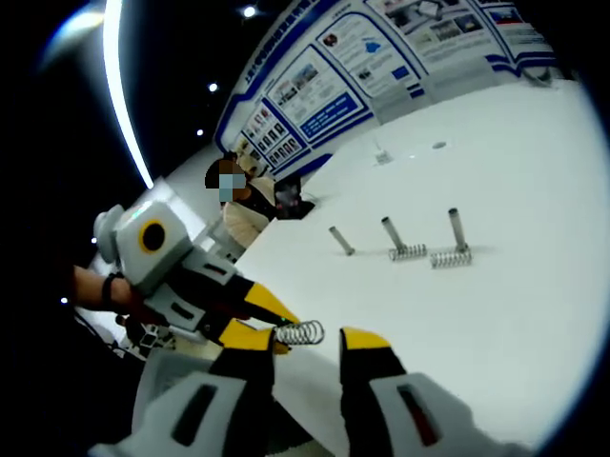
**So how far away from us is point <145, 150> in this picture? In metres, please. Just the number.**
2.67

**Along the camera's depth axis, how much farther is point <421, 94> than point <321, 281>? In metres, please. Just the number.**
1.05

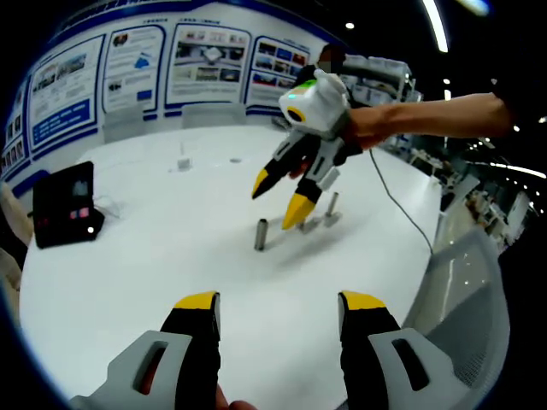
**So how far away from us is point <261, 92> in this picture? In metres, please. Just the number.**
2.05

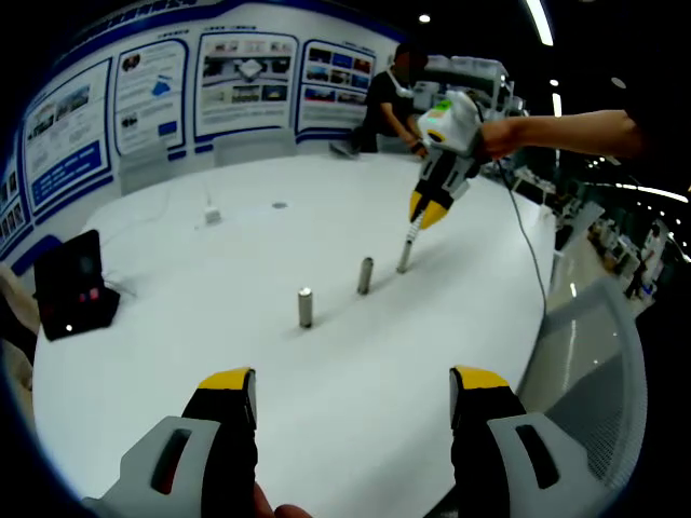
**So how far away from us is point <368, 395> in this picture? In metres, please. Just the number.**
0.20

